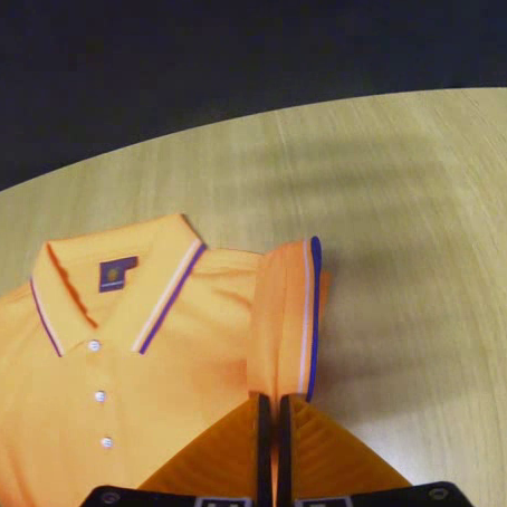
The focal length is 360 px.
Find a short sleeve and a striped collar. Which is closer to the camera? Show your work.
Short sleeve: pixel (271, 376), depth ≈ 14.7 cm
Striped collar: pixel (162, 242), depth ≈ 28.1 cm
Depths: 14.7 < 28.1
Closer to the camera: short sleeve
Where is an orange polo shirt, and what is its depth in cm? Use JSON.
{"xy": [153, 326], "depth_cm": 25.3}
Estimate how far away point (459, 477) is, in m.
0.168
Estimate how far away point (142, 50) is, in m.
0.239
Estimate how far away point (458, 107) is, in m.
0.318
